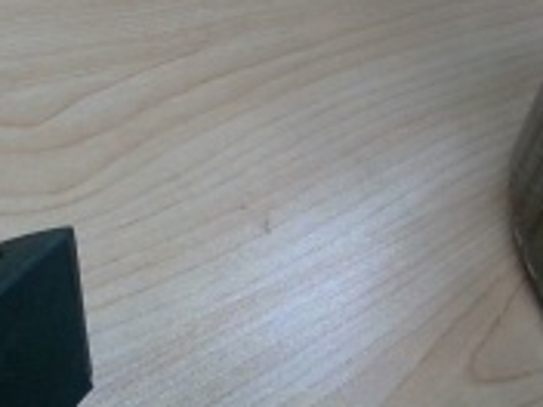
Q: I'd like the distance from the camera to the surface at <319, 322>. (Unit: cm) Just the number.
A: 15.4
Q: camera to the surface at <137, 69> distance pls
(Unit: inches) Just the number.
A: 8.1
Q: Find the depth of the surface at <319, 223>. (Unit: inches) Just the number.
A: 6.9
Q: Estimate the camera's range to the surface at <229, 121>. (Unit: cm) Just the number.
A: 19.7
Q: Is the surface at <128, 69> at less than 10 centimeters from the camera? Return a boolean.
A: False
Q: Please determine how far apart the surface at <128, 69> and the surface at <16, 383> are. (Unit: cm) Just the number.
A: 14.3
